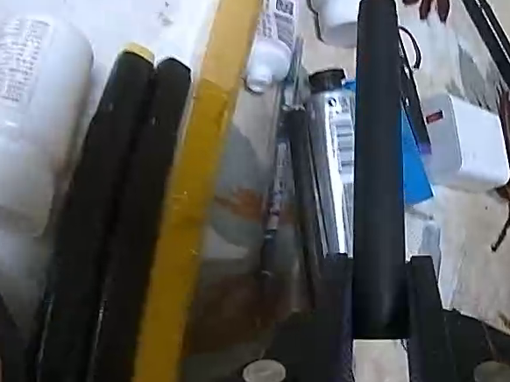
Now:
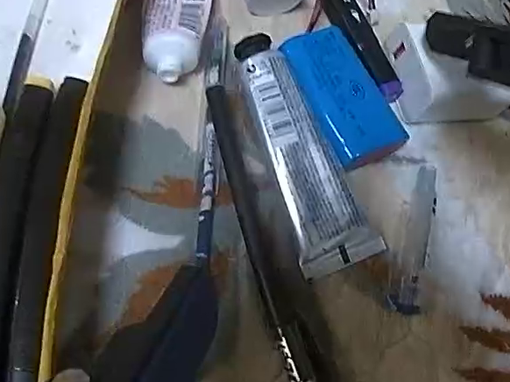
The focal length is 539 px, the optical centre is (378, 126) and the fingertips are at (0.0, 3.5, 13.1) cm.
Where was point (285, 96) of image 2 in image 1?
[354, 137]
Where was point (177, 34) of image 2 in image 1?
[277, 47]
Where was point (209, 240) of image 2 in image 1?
[272, 259]
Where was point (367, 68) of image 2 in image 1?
[411, 125]
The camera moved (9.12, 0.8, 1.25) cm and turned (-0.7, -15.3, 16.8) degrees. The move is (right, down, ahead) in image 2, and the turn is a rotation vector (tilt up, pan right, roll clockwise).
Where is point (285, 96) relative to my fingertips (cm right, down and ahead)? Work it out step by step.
In image 1: (354, 137)
Lens distortion: small
Corrected for the turn = (354, 137) rotated by (0.7, 15.3, -16.8) degrees = (501, 116)
Parallax in x = 501 - 285 = 216 px
Pixels from centre = 501 - 378 = 123 px
Depth = (focal length * move right - pixels from centre * move ahead) / parallax = (539 * 9.12 - 123 * 1.25) / 216 = (4915.68 - 153.75) / 216 = 4761.93 / 216 = 22.0 cm
Right of the camera = (x - centre x) * depth / focal length = (285 - 378) * 22.0 / 539 = -3.8 cm
Down from the camera = (y - centre y) * depth / focal length = (96 - 126) * 22.0 / 539 = -1.2 cm
Offset = (right, down, depth) - fingertips = (-3.8, -1.2, 22.0) - (0.0, 3.5, 13.1) = (-3.8, -4.7, 8.9) cm
If I closed now, would that point be between the fingertips? no
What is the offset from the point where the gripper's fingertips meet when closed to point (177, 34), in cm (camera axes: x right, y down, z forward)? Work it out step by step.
In image 1: (277, 47)
Lens distortion: noticeable, but triangulation still works here
Corrected for the turn = (277, 47) rotated by (0.7, 15.3, -16.8) degrees = (401, 53)
Parallax in x = 401 - 177 = 224 px
Pixels from centre = 401 - 378 = 23 px
Depth = (focal length * move right - pixels from centre * move ahead) / parallax = (539 * 9.12 - 23 * 1.25) / 224 = (4915.68 - 28.75) / 224 = 4886.93 / 224 = 21.8 cm
Right of the camera ≈ -8.6 cm
Down from the camera ≈ -4.0 cm
Offset = (right, down, depth) - fingertips = (-8.6, -4.0, 21.8) - (0.0, 3.5, 13.1) = (-8.6, -7.5, 8.7) cm
If I closed now, would that point be between the fingertips? no
